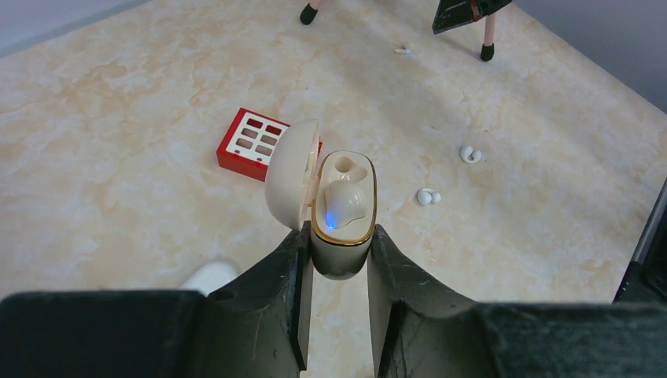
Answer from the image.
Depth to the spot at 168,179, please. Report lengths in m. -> roughly 0.364m
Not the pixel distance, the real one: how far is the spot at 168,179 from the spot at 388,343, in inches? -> roughly 13.7in
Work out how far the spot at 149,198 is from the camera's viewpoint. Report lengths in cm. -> roughly 35.1cm
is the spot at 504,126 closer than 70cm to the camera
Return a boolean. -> true
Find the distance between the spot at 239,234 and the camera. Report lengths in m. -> roughly 0.353m
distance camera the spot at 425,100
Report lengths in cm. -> roughly 48.8cm
